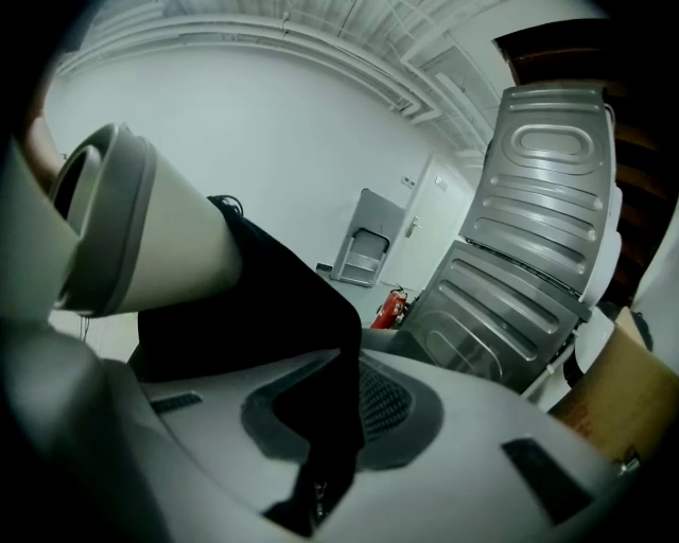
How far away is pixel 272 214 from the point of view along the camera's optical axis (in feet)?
5.23

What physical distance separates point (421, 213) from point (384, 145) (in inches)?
43.41

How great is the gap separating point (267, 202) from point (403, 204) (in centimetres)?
171.9

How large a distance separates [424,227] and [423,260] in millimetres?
583

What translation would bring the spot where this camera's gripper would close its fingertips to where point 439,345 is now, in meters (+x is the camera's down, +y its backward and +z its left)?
(0.232, -0.409, -0.363)

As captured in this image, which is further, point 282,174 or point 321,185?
point 321,185

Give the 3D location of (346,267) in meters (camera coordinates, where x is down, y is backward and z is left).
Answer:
(-0.021, -1.922, -0.017)

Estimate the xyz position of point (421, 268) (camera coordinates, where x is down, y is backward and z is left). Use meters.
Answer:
(-0.012, -2.651, -1.351)

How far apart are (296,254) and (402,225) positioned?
4.888 feet

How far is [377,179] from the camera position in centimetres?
178.9

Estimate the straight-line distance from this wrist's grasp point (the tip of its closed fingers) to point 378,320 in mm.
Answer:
1094

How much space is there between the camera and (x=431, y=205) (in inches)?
85.83

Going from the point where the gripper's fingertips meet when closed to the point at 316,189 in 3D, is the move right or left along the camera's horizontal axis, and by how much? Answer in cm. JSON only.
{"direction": "left", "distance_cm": 30.5}

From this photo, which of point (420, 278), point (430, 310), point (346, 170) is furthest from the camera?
point (420, 278)

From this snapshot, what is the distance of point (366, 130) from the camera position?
1494mm

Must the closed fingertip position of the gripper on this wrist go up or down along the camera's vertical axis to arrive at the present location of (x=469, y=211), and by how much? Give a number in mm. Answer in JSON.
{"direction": "up", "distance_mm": 280}

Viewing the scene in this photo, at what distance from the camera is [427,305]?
615 millimetres

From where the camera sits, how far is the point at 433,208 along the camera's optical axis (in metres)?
2.21

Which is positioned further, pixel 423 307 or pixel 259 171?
pixel 259 171

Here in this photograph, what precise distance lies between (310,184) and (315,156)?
0.31m

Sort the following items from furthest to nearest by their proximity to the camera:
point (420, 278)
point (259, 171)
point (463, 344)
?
point (420, 278) > point (259, 171) > point (463, 344)

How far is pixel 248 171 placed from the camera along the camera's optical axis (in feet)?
4.35

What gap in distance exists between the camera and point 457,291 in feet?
1.68

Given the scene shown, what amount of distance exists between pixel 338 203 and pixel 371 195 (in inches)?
15.27

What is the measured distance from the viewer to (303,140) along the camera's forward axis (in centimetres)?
136.6

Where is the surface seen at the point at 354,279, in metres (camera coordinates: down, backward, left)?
(0.128, -2.032, -0.127)

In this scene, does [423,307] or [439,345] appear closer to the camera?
[439,345]
